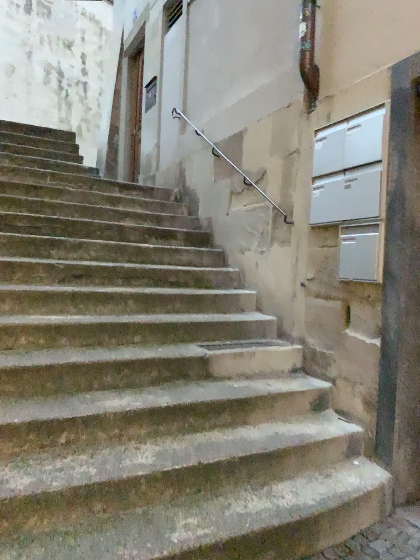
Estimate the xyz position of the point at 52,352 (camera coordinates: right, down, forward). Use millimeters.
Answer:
(-820, 410, 2449)

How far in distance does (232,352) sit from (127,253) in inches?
53.7

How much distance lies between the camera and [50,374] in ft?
7.65

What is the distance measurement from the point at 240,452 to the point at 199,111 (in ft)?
12.1

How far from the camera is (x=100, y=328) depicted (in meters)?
2.76

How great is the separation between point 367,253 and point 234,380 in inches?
41.1

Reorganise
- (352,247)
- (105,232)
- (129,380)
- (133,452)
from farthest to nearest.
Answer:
(105,232) → (352,247) → (129,380) → (133,452)

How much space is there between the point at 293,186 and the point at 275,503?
205 cm

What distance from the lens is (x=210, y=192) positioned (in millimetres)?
4484

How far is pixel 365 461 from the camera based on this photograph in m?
2.49

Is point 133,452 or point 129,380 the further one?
point 129,380

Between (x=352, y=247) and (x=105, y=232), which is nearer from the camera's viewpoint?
(x=352, y=247)

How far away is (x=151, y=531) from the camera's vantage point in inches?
68.5

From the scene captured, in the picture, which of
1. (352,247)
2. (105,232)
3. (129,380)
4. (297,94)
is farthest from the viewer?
(105,232)

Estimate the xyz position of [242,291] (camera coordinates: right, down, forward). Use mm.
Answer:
(261, 132, 3631)

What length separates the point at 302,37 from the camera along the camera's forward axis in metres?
3.20

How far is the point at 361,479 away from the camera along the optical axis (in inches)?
89.1

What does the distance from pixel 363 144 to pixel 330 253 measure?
2.19 ft

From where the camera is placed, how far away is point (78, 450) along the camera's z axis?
199 cm

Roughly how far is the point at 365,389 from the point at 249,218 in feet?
5.66

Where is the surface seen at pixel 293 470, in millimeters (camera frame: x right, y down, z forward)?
(404, 946, 2252)

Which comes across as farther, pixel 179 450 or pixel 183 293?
pixel 183 293

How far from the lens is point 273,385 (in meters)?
2.69
